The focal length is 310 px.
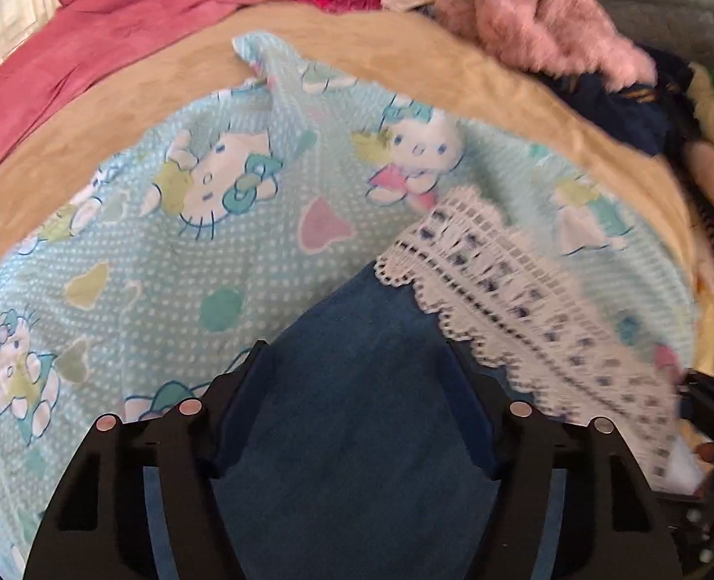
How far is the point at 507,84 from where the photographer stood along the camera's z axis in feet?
0.994

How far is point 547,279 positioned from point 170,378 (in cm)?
18.4

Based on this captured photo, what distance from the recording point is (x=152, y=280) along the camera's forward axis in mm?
139

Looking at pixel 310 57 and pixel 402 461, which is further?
pixel 310 57

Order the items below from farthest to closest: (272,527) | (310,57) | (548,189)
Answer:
(310,57)
(548,189)
(272,527)

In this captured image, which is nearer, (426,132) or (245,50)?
(426,132)

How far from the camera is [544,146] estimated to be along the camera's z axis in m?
0.220

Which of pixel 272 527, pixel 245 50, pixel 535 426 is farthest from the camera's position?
pixel 245 50

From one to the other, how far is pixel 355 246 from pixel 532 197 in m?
0.120

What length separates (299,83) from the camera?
0.697ft

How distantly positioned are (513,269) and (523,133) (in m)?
0.196

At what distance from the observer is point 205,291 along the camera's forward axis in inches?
5.59

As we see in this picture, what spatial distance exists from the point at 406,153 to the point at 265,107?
117 mm

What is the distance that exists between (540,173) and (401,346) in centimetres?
18.7

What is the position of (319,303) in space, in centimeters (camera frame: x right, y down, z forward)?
(-1.5, 0.6, 12.7)

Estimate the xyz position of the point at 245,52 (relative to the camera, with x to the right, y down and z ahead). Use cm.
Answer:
(-12.1, -25.4, 24.5)

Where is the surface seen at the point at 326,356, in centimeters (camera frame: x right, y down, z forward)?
(-1.2, 2.6, 11.7)

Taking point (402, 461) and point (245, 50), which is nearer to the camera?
point (402, 461)

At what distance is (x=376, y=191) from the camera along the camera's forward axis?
18.2cm

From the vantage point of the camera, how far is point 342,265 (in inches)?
5.86

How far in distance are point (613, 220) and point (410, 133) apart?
0.610 ft

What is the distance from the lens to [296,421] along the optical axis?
10.7 centimetres

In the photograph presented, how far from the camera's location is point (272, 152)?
0.182m
